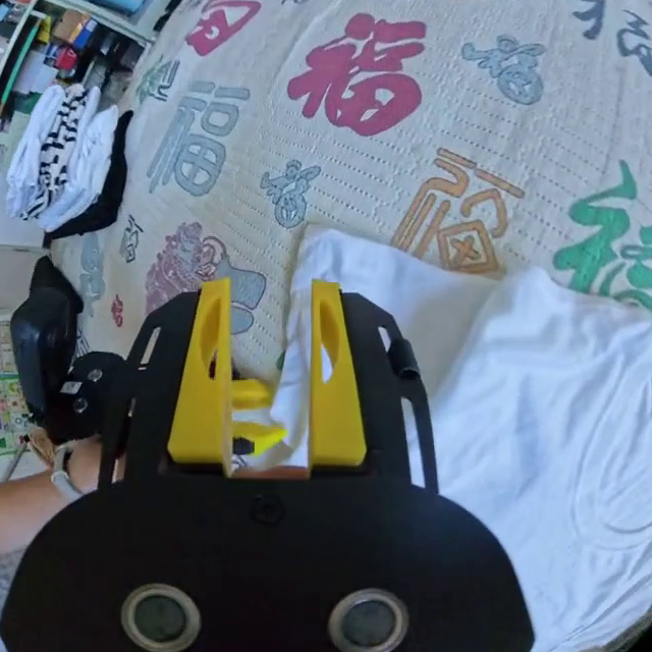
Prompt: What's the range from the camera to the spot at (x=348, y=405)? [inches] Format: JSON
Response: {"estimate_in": 2.9}

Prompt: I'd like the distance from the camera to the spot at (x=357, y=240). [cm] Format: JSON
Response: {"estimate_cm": 20.8}

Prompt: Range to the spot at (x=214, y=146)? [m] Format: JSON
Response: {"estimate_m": 0.264}

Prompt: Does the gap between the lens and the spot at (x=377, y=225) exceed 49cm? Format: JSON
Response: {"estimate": false}

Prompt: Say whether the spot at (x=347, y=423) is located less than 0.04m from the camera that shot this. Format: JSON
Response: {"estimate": false}

